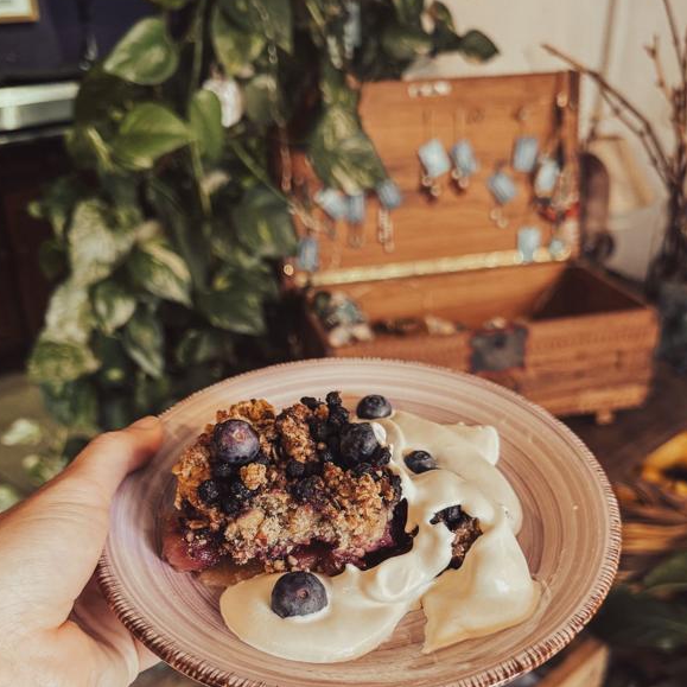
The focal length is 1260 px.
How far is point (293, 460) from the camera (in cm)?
54.5
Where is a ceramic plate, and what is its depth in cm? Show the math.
Pixel: (399, 662)
Edges: (103, 587), (616, 516)
Apparent span = √((616 − 103)² + (587 − 516)²) = 518 px
Real span ≈ 21.3 cm
Distance from the camera = focal length × real span ÷ apparent span = 1260 × 21.3 ÷ 518 = 51.8 cm
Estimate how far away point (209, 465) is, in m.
0.54
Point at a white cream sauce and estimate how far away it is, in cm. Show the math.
Pixel: (418, 570)
Edges: (275, 655), (510, 489)
Apparent span = √((510 − 275)² + (655 − 489)²) = 288 px
Real span ≈ 11.8 cm
Distance from the camera = focal length × real span ÷ apparent span = 1260 × 11.8 ÷ 288 = 51.6 cm
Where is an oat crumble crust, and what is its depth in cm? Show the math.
Pixel: (291, 495)
Edges: (177, 488), (476, 523)
Apparent span = √((476 − 177)² + (523 − 488)²) = 301 px
Real span ≈ 12.8 cm
Distance from the camera = focal length × real span ÷ apparent span = 1260 × 12.8 ÷ 301 = 53.6 cm
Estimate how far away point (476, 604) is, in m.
0.50
